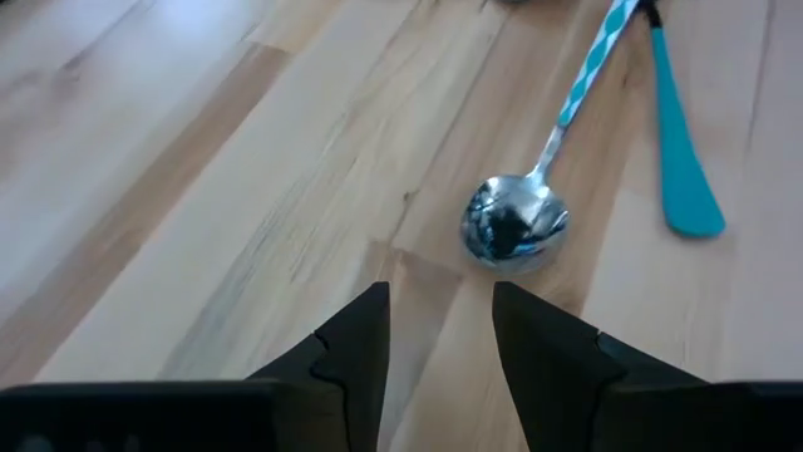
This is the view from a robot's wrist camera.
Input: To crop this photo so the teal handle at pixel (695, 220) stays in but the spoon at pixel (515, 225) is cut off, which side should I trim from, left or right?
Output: left
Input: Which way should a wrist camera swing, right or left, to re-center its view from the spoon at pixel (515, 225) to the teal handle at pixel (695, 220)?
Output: right
